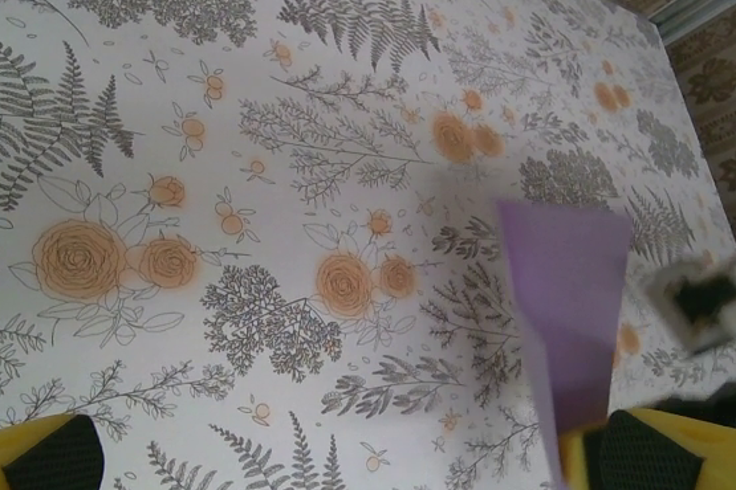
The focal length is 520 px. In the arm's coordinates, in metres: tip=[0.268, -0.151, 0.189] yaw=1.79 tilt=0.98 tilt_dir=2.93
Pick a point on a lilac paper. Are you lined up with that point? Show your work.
Lilac paper: pixel (569, 386)
Going straight down, the gripper lands at: (141, 456)
Gap right in the picture ≈ 0.198 m
Gap up in the picture ≈ 0.033 m
Picture right, in the arm's axes = (cos(yaw), sin(yaw)) = (cos(1.79), sin(1.79)) = (-0.217, 0.976)
Picture up, in the arm's axes = (-sin(yaw), cos(yaw)) = (-0.976, -0.217)
Move = gap right × picture right + gap up × picture up = 0.198 × (-0.217, 0.976) + 0.033 × (-0.976, -0.217) = (-0.075, 0.186) m
New position = tip + move = (0.268, -0.151) + (-0.075, 0.186) = (0.193, 0.035) m
Distance to move = √((-0.075)² + 0.186²) = 0.201 m
Lined up (within 0.02 m)? 0.201 ≥ 0.02, so no
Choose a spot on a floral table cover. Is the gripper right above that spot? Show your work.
Floral table cover: pixel (212, 159)
Going straight down, the gripper lands at: (141, 456)
Gap right in the picture ≈ 0.018 m
Gap up in the picture ≈ 0.159 m
Picture right, in the arm's axes = (cos(yaw), sin(yaw)) = (cos(1.79), sin(1.79)) = (-0.217, 0.976)
Picture up, in the arm's axes = (-sin(yaw), cos(yaw)) = (-0.976, -0.217)
Move = gap right × picture right + gap up × picture up = 0.018 × (-0.217, 0.976) + 0.159 × (-0.976, -0.217) = (-0.159, -0.017) m
New position = tip + move = (0.268, -0.151) + (-0.159, -0.017) = (0.109, -0.168) m
Distance to move = √((-0.159)² + (-0.017)²) = 0.160 m
Lined up (within 0.02 m)? 0.160 ≥ 0.02, so no
